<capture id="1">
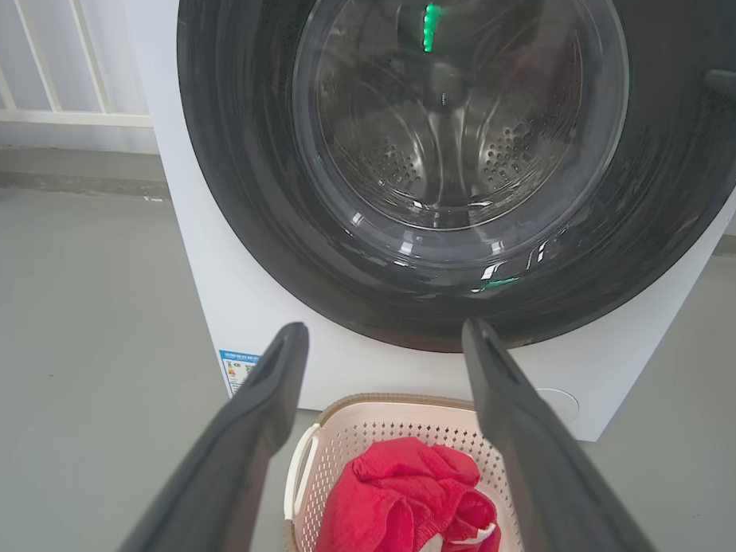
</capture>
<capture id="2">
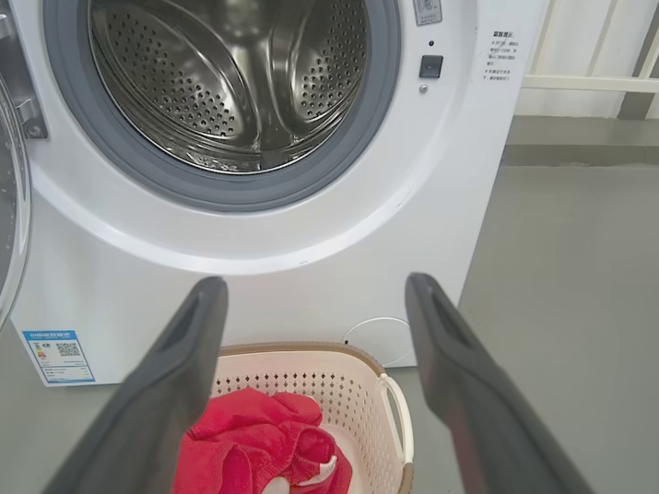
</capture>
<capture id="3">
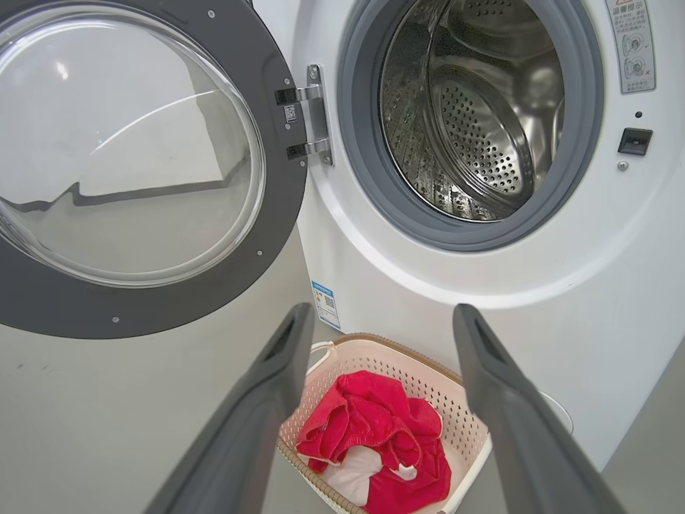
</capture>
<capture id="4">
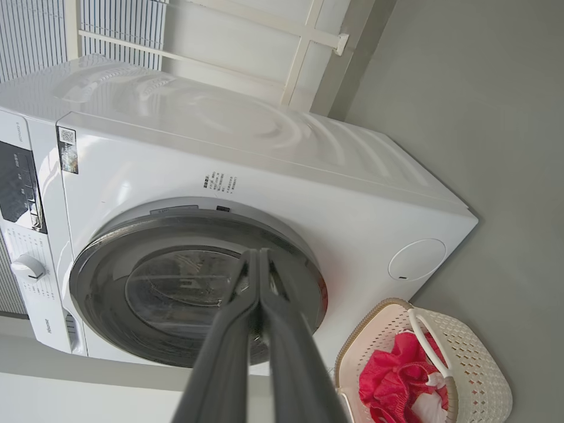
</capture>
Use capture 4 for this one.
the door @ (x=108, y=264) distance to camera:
43 cm
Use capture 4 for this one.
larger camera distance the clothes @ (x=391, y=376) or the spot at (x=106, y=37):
The spot at (x=106, y=37)
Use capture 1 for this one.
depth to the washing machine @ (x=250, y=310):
50 cm
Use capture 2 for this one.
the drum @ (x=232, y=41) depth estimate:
68 cm
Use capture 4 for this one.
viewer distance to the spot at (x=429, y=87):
71 cm
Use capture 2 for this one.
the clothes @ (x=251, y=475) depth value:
44 cm
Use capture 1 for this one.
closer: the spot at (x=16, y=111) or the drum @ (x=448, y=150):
The drum @ (x=448, y=150)
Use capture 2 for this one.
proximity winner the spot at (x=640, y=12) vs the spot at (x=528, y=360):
The spot at (x=528, y=360)
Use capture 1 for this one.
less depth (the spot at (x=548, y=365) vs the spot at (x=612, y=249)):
The spot at (x=612, y=249)
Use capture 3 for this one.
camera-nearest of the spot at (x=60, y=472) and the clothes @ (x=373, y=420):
The clothes @ (x=373, y=420)
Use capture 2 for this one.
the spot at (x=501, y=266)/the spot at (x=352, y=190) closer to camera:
The spot at (x=352, y=190)
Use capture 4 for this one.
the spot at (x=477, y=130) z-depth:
56 cm
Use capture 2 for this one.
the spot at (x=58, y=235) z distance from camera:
46 cm
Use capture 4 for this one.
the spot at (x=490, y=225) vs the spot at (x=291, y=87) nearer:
The spot at (x=490, y=225)
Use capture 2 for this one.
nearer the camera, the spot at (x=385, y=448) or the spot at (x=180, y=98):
The spot at (x=385, y=448)
